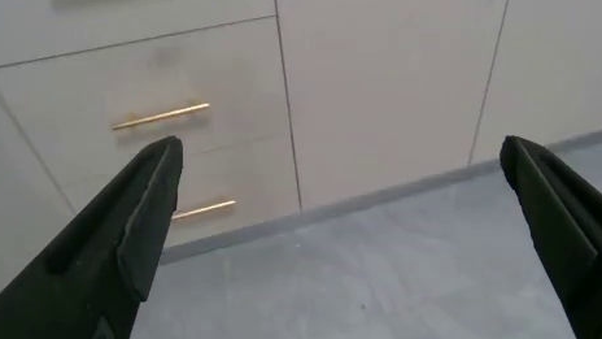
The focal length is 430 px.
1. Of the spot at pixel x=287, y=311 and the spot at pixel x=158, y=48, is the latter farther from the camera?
no
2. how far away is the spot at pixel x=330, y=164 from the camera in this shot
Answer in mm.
908
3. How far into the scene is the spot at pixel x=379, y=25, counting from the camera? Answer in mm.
715
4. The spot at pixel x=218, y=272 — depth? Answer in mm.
969
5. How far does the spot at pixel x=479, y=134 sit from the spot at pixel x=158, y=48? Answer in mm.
736
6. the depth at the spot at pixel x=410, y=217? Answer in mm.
1030
